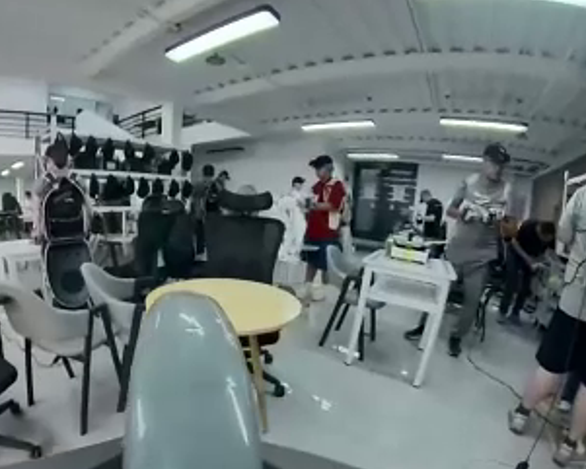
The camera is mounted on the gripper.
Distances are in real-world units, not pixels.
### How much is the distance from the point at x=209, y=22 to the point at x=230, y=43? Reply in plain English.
Just about 0.55 meters.

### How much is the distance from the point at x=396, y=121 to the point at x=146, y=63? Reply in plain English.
Just about 3.84 meters.

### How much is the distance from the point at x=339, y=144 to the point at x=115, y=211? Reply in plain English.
Just about 4.84 meters.

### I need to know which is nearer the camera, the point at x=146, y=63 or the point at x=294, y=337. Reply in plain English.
It's the point at x=294, y=337.

